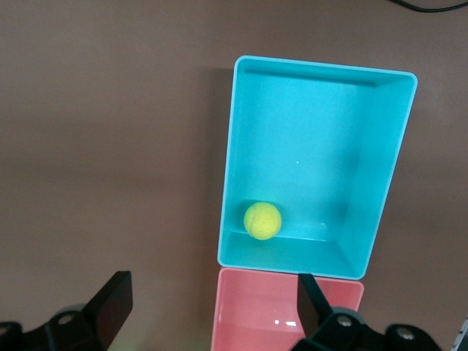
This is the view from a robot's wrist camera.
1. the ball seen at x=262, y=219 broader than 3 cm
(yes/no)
Yes
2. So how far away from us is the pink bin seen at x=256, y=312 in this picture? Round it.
About 61 cm.
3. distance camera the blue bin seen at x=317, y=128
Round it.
49 cm.
